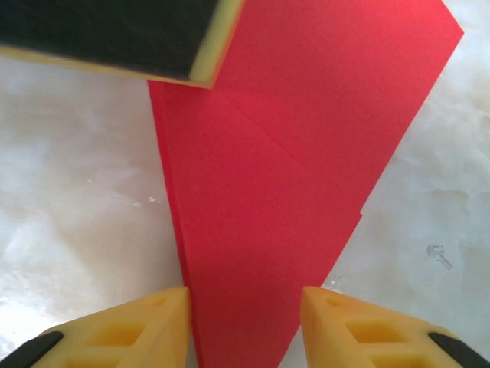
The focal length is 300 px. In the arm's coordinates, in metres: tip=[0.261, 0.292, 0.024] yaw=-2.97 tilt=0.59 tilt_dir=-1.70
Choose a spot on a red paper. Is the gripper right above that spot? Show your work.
Red paper: at (276, 155)
Where the gripper would land: (242, 295)
Error right in the image ~ 0.012 m
Error up in the image ~ 0.048 m
Image right, in the arm's axes = (cos(yaw), sin(yaw)) = (cos(-2.97), sin(-2.97)) = (-0.985, -0.171)
Image up, in the arm's axes = (-sin(yaw), cos(yaw)) = (0.171, -0.985)
Move = error right * image right + error up * image up = 0.012 * (-0.985, -0.171) + 0.048 * (0.171, -0.985) = (-0.004, -0.049) m
Goal = tip + move = (0.261, 0.292) + (-0.004, -0.049) = (0.257, 0.243) m
Distance to move = sqrt((-0.004)**2 + (-0.049)**2) = 0.049 m
Lined up (within 0.02 m)? 0.049 >= 0.02, so no
